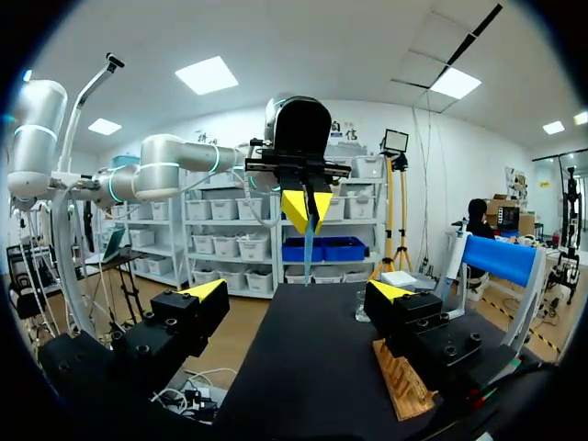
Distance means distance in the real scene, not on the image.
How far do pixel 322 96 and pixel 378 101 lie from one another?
0.85m

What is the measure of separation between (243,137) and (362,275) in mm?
2401

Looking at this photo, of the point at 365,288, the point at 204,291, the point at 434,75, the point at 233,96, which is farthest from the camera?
the point at 233,96

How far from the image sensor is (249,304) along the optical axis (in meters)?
1.98

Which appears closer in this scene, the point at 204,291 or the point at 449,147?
the point at 204,291

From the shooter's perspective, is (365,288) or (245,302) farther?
(245,302)

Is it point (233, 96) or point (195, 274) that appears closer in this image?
point (195, 274)

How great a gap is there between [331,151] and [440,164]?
5.693 feet

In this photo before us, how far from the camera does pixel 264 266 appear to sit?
231.8cm

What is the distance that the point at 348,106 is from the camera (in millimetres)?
2393

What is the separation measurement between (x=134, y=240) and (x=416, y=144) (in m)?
4.53

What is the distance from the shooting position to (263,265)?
2.33 meters

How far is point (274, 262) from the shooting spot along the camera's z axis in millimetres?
2003

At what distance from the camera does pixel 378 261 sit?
1928 mm

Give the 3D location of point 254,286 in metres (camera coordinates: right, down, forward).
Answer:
(-0.488, 0.815, 2.065)

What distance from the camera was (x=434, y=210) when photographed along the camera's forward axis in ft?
7.57

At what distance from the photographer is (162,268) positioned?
2300mm

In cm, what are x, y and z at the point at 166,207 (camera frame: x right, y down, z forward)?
(-175.1, -9.9, 216.5)

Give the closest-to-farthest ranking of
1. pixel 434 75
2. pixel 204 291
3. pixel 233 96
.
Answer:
pixel 204 291 → pixel 434 75 → pixel 233 96

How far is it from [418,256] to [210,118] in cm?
375.7

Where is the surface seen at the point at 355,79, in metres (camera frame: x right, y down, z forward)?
(0.700, -1.653, 1.879)

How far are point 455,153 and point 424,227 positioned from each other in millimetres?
1394

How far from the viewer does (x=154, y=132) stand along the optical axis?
2693 millimetres
